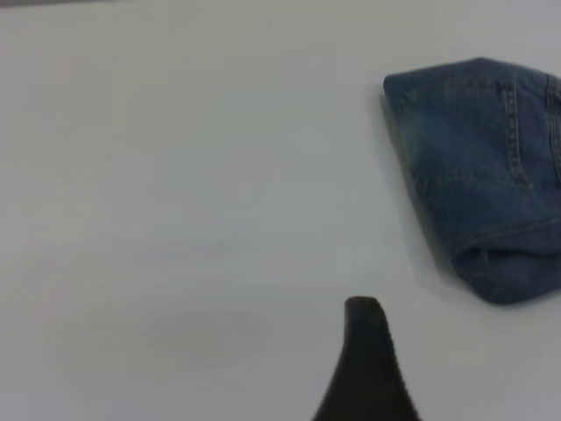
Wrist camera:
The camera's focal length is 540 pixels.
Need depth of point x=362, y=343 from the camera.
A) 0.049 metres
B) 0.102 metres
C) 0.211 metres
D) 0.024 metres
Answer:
B
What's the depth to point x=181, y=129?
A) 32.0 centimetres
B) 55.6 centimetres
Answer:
B
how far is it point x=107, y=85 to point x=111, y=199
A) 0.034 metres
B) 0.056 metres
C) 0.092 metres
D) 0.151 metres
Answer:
D
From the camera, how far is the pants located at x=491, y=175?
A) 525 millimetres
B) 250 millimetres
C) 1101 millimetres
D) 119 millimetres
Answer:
A
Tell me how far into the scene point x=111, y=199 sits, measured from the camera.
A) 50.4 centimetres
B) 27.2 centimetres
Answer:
A
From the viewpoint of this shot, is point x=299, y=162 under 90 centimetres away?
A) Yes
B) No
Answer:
A
